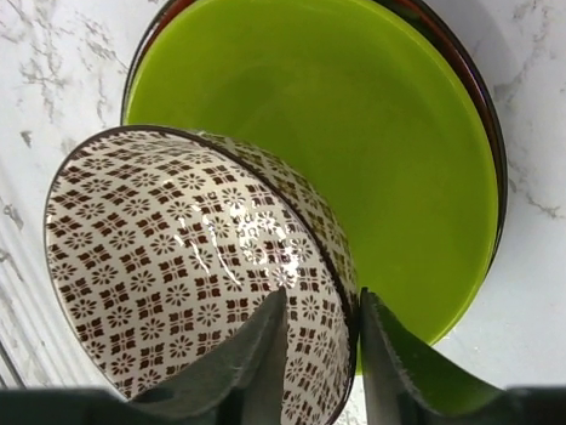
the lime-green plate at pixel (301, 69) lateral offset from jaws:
left by 8 millimetres
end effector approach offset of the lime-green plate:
74 millimetres
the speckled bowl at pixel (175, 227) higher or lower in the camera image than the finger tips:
higher
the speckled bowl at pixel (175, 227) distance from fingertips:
70 millimetres
